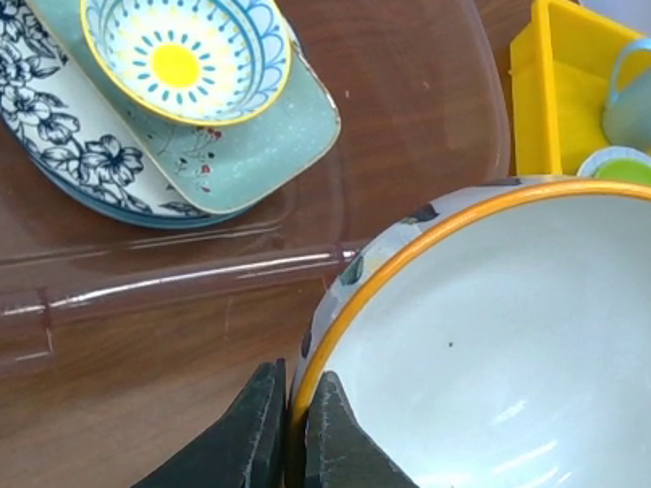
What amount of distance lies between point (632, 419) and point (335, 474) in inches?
4.34

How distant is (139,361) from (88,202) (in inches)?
4.14

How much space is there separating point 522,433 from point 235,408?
92mm

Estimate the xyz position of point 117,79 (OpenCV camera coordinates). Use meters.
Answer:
(-0.113, -0.089, 0.347)

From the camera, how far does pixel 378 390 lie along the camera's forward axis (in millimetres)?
153

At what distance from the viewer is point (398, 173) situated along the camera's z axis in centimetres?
53.7

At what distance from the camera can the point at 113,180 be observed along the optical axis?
15.25 inches

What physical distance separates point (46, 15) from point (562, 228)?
35.1 centimetres

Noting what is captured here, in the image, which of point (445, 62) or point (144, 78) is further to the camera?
point (445, 62)

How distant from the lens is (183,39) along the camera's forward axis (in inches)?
16.41

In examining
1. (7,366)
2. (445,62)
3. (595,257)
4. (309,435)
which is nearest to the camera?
(309,435)

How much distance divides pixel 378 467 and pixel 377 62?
1.708ft

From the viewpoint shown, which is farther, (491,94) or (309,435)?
(491,94)

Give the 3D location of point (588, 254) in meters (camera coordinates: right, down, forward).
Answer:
(0.063, 0.003, 0.149)

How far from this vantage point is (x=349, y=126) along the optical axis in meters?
0.531

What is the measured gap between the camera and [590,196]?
132 millimetres

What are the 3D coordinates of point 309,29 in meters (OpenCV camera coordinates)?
(-0.014, -0.182, 0.547)

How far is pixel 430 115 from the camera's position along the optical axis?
1.879ft

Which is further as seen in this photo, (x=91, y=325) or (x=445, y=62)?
(x=445, y=62)

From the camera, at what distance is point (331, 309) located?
0.119 metres

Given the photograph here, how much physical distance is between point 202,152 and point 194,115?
0.024m

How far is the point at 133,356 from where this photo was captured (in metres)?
0.404

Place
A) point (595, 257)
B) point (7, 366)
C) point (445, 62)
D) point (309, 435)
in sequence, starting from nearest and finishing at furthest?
point (309, 435), point (595, 257), point (7, 366), point (445, 62)
